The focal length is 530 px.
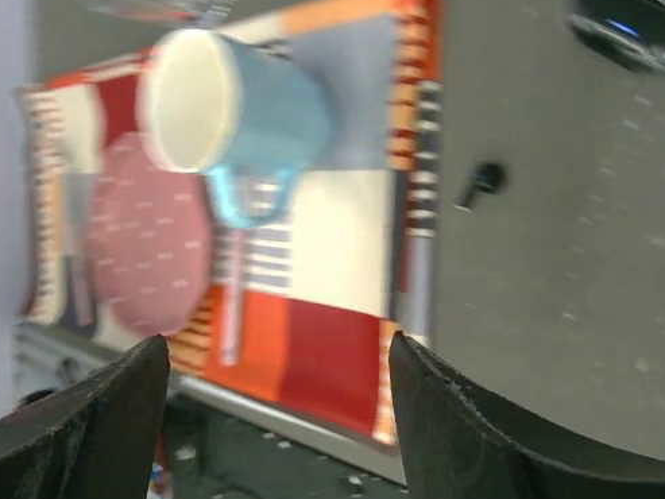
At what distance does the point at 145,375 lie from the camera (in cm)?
11.8

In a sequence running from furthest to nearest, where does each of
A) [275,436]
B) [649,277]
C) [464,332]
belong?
[275,436] → [464,332] → [649,277]

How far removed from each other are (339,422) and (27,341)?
1.723 ft

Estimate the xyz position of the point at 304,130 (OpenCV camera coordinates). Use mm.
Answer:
(-18, -75, 338)

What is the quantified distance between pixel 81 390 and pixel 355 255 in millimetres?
282

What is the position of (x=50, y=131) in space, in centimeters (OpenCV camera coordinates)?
(-34.1, -14.3, 62.0)

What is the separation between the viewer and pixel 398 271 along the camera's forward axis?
34.5cm

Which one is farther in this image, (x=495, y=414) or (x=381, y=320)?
(x=381, y=320)

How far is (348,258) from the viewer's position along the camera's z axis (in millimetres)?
375

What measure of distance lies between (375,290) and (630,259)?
149 millimetres

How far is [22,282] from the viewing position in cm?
69.6

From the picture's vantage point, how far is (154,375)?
0.415 ft

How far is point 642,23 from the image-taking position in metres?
0.252

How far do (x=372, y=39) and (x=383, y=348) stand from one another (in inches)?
7.89

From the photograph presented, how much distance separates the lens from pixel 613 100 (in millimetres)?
281

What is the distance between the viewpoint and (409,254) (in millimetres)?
344

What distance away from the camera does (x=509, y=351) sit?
31.5cm

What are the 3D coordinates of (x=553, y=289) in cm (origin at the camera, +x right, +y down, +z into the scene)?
(12.2, 2.2, 30.0)

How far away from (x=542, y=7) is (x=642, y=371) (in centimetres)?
19.9

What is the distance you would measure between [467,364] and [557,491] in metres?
0.280

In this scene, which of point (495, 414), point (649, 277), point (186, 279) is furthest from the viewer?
point (186, 279)

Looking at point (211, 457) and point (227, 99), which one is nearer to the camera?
point (227, 99)

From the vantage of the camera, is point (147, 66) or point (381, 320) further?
point (147, 66)
